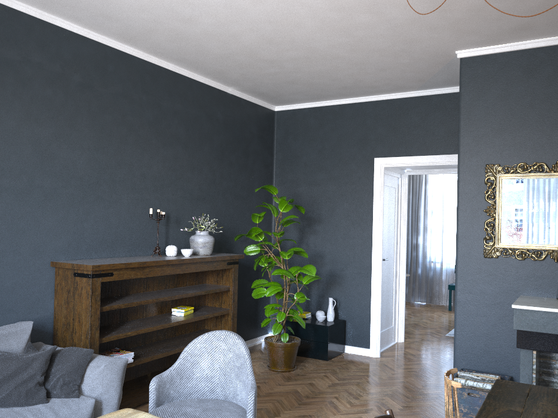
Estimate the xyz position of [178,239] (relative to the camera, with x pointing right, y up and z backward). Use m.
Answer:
(-1.00, -0.31, -5.08)

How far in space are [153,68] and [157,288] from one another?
2030mm

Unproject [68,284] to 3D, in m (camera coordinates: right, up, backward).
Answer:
(-1.55, -0.56, -3.77)

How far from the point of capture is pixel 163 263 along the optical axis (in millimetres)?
4227

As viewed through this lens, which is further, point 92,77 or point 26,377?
point 92,77

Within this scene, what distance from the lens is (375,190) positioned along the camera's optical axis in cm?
593

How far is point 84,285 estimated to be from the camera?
3.68 metres

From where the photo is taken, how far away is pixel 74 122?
4.02 m

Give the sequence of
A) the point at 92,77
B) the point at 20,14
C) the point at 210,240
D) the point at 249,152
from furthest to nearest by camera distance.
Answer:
the point at 249,152 → the point at 210,240 → the point at 92,77 → the point at 20,14

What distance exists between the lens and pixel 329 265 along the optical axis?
622 centimetres

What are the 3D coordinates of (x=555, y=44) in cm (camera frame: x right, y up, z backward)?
(215, 128, -408)

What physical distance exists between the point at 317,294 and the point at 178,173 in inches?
92.7

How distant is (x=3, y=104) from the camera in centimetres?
352

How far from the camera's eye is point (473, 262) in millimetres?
4323

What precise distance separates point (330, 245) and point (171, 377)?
135 inches

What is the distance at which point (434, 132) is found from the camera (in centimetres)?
566

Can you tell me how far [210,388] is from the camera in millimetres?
3170

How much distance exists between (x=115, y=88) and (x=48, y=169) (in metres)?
0.98

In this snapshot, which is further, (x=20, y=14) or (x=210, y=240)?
(x=210, y=240)

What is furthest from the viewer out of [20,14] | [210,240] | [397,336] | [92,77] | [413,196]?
[413,196]

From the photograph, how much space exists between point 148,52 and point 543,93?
333 cm

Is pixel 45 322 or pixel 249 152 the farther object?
pixel 249 152

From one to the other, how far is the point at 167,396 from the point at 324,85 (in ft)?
12.2
